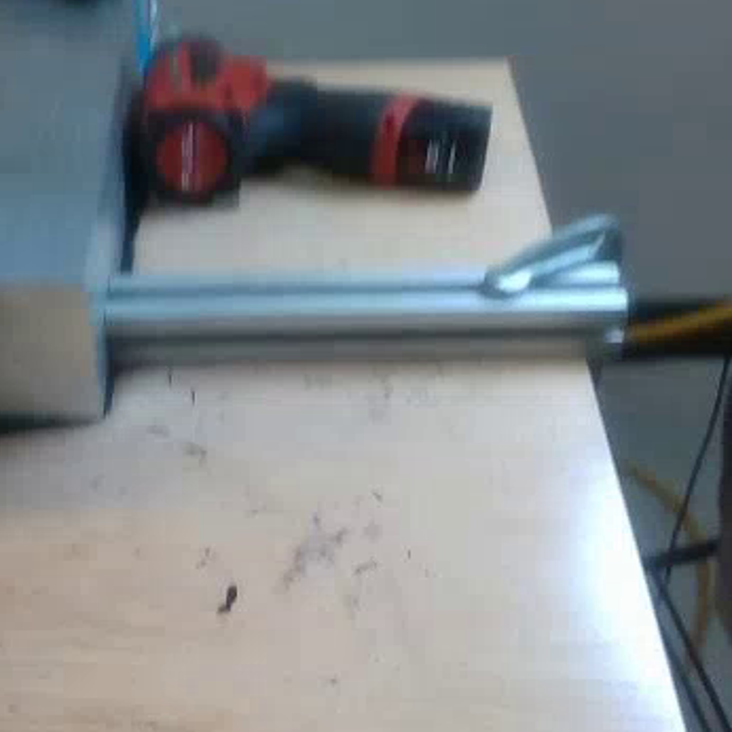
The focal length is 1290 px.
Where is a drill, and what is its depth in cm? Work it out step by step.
Location: (216, 123)
Endpoints: (134, 119), (489, 119)
Size in pixels = 489 - 134 = 355 px
Actual size ≈ 19.0 cm
Depth = focal length · actual size / size in pixels = 1290 · 19.0 / 355 = 69.0 cm
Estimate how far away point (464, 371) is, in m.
0.609
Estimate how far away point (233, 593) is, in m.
0.512
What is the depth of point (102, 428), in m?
0.584
